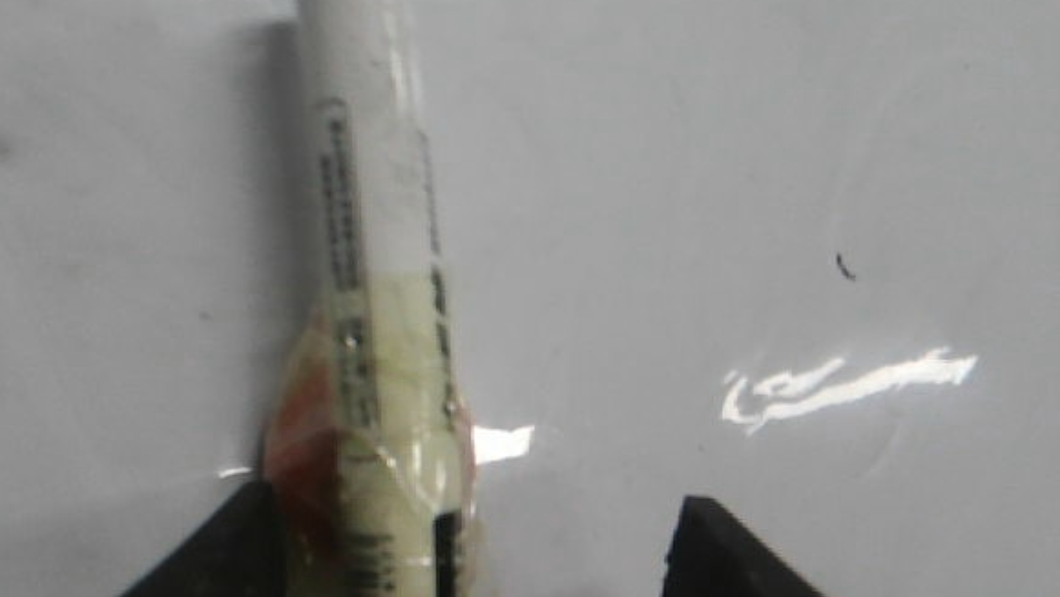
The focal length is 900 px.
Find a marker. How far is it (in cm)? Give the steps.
Pixel: (400, 466)
Edge pixels: (333, 341), (448, 332)
Size in pixels = sqrt((448 - 333)^2 + (341 - 332)^2) = 115 px
Real size ≈ 1.4 cm
Distance = focal length * real size / size in pixels = 900 * 1.4 / 115 = 11.0 cm
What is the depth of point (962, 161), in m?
0.175
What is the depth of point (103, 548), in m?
0.119
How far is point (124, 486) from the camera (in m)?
0.121
